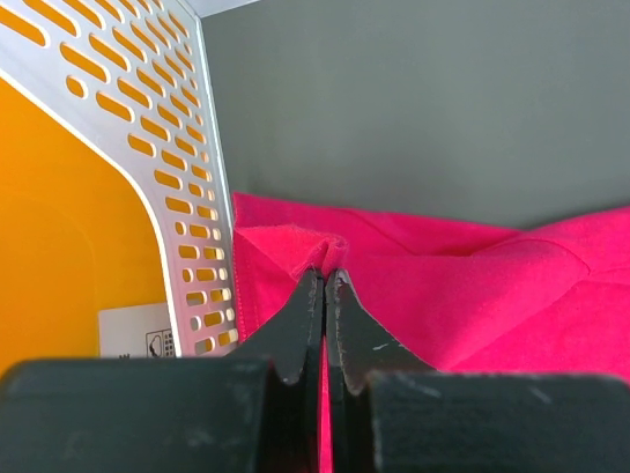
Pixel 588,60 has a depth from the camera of 10.2 in.
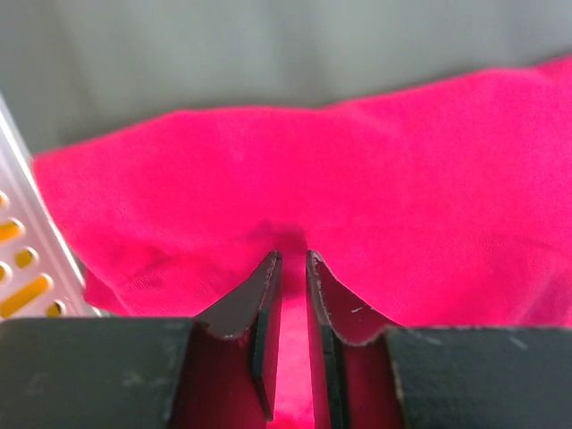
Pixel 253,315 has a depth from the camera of 3.2 in.
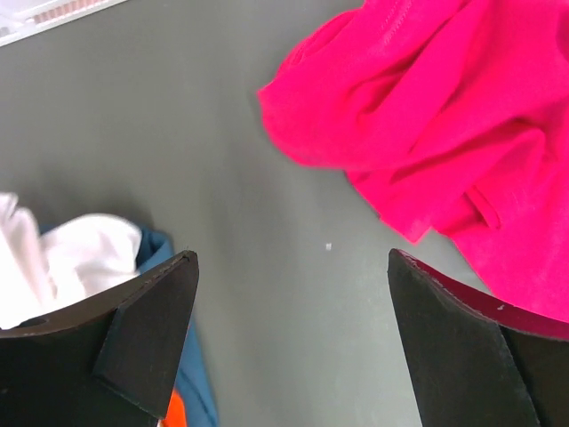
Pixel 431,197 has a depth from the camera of 8.8 in.
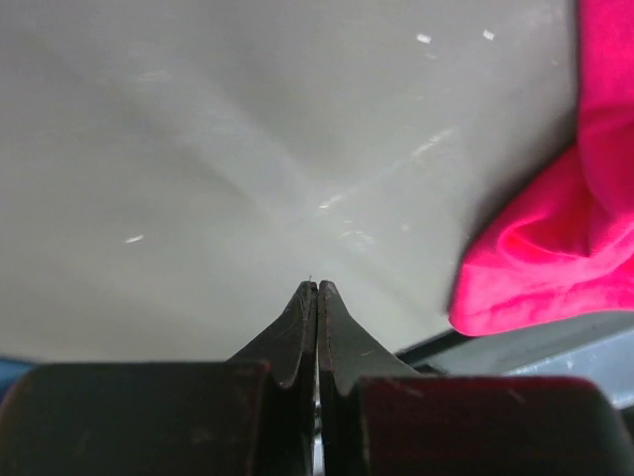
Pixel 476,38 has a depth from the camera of 5.1 in.
